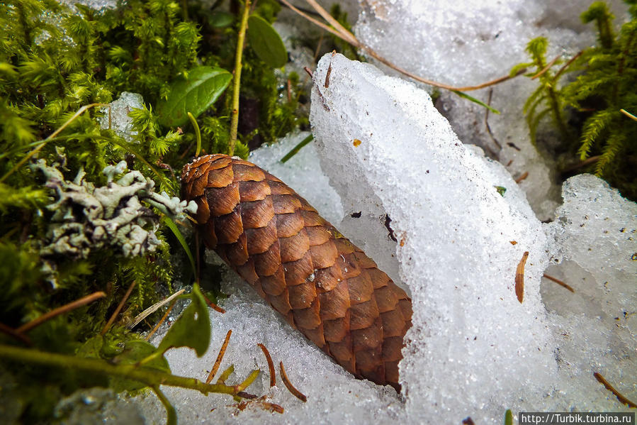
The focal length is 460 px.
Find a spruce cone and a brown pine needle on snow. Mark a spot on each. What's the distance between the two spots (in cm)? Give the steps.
Spruce cone: pixel (300, 265), depth ≈ 14.4 cm
Brown pine needle on snow: pixel (290, 385), depth ≈ 14.2 cm
Gap across the image ≈ 3.7 cm
Depth gap = 14.4 − 14.2 = 0.2 cm
Distance = √(gap across the image² + depth gap²) = √(3.7² + 0.2²) = 3.7 cm
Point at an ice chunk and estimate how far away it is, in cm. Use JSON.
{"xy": [121, 115], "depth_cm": 16.9}
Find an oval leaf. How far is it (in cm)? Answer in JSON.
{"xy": [193, 94], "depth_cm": 17.3}
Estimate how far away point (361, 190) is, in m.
0.165
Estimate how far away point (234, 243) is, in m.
0.148
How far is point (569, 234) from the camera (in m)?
0.171
